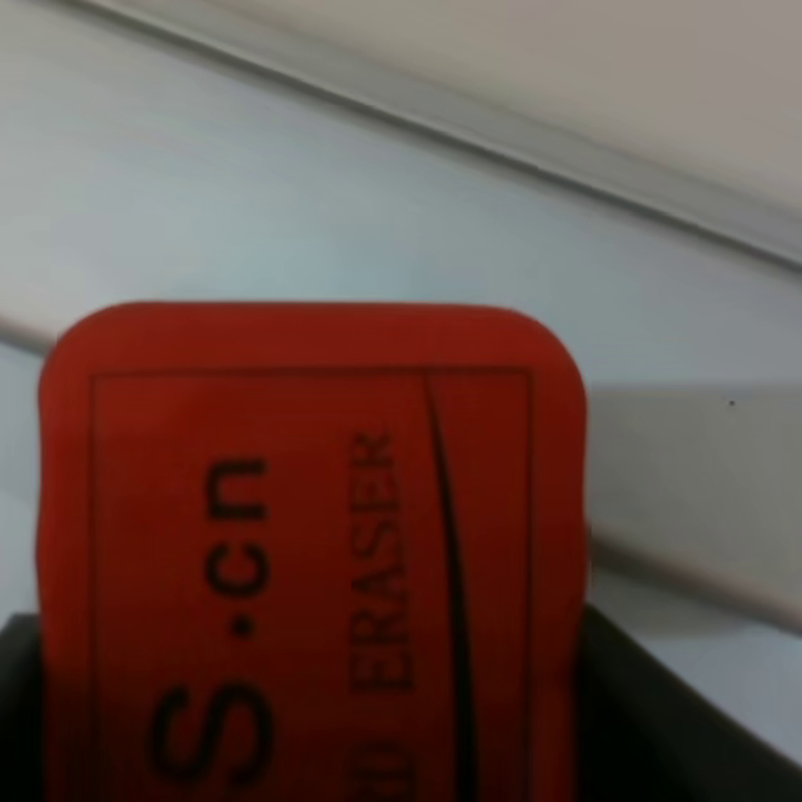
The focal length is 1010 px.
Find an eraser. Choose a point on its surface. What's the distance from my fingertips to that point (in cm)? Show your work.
Where the fingertips would meet: pixel (295, 657), depth ≈ 12.0 cm
Eraser: pixel (313, 553), depth ≈ 11.1 cm
Ahead = object depth − fingertip depth = 11.1 − 12.0 = -0.9 cm
Right of the fingertips ≈ 0.2 cm
Down from the fingertips ≈ -1.3 cm
Straight-line distance = √(ahead² + right² + down²) = √((-0.9)² + 0.2² + (-1.3)²) = 1.6 cm
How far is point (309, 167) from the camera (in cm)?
15.2
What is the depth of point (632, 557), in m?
0.153
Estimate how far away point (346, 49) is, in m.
0.155
